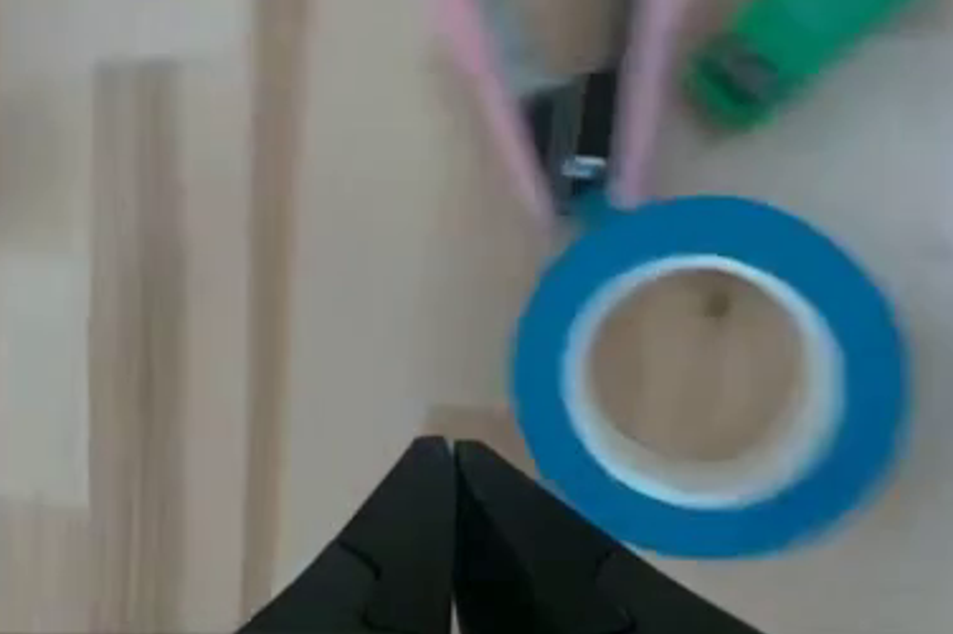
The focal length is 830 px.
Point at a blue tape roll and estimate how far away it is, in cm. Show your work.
Location: (703, 234)
Edge pixels: (513, 377), (906, 377)
Size in pixels = 906 − 513 = 393 px
Physical size ≈ 6.0 cm
Distance from the camera = focal length × physical size ÷ size in pixels = 830 × 6.0 ÷ 393 = 12.7 cm
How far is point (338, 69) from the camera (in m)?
0.176
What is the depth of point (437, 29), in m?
0.168
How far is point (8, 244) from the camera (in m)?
0.210
